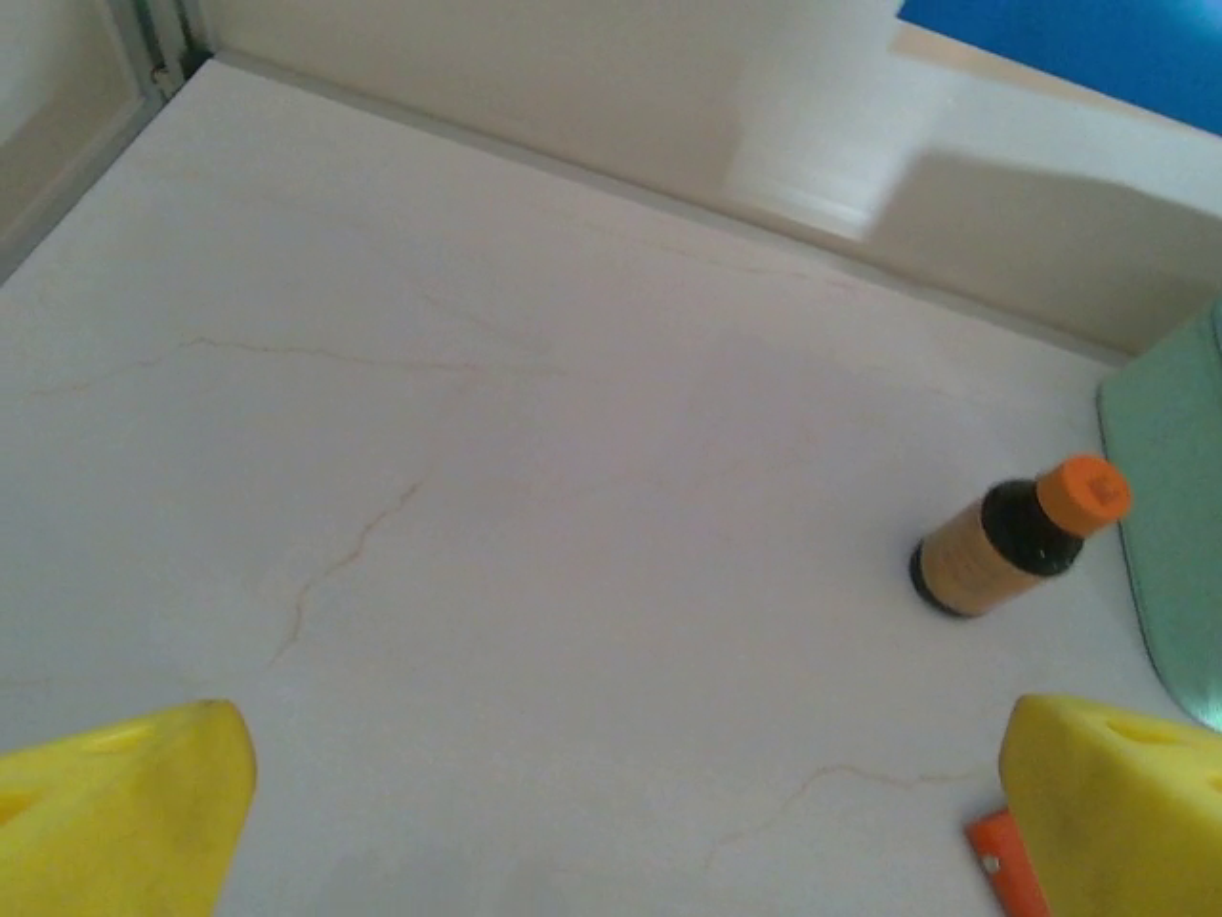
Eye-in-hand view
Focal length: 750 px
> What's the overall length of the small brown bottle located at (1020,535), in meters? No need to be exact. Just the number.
0.10
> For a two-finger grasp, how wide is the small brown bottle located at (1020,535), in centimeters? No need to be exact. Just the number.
4
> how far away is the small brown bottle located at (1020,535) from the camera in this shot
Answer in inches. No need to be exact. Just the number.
12
